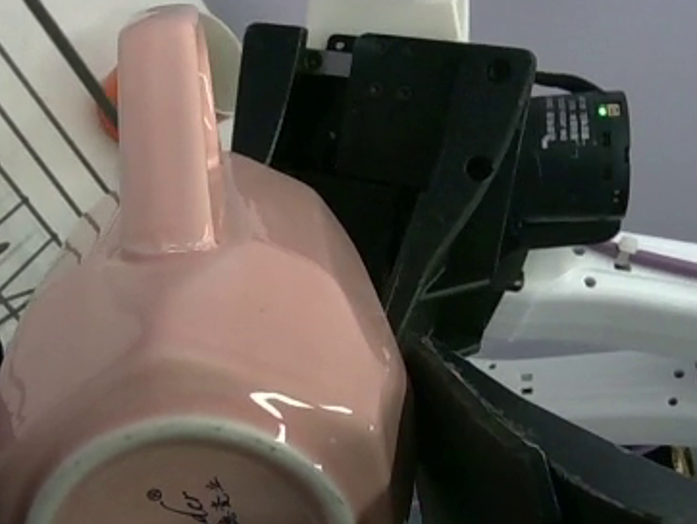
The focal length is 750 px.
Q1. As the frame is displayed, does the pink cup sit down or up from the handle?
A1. Down

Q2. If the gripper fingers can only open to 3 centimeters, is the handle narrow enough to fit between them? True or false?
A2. True

